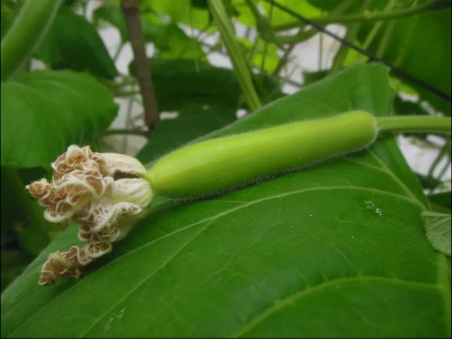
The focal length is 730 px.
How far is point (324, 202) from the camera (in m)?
0.333
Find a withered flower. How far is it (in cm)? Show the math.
Position in the image: (91, 203)
Edges: (48, 283), (116, 154)
Apparent size = √((116 − 48)² + (283 − 154)²) = 146 px
Physical size ≈ 6.6 cm
Depth = focal length × physical size / apparent size = 730 × 6.6 / 146 = 33.0 cm
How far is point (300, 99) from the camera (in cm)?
40.6
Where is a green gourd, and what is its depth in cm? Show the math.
Position in the image: (259, 155)
Edges: (148, 181), (375, 125)
Apparent size = √((375 − 148)² + (181 − 125)²) = 234 px
Physical size ≈ 10.9 cm
Depth = focal length × physical size / apparent size = 730 × 10.9 / 234 = 34.0 cm
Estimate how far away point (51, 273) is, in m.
0.348
